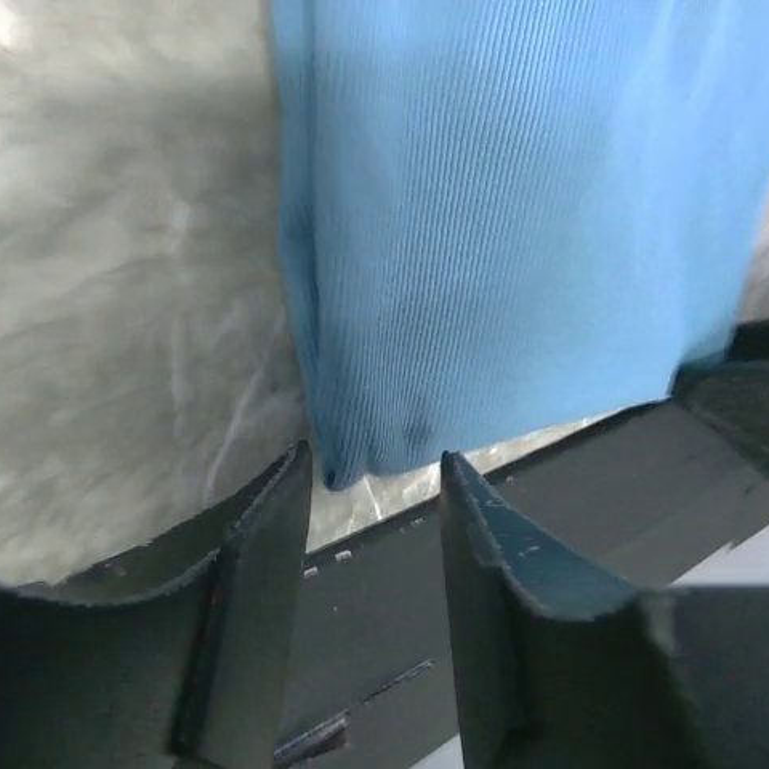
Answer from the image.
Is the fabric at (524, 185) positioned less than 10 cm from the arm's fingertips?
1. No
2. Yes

2

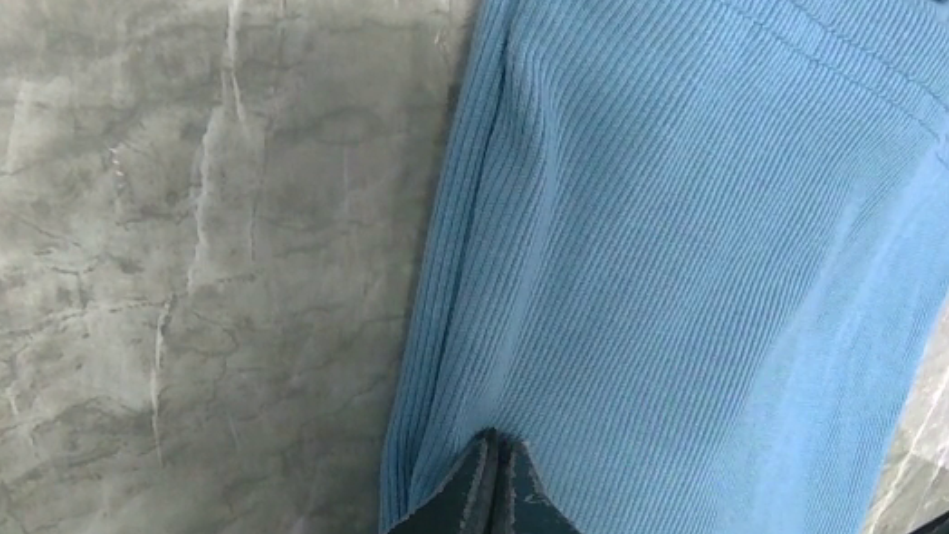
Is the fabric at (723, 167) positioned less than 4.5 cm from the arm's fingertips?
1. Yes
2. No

2

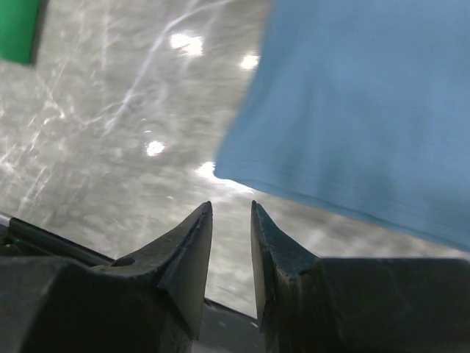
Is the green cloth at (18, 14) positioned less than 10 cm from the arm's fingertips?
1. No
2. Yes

1

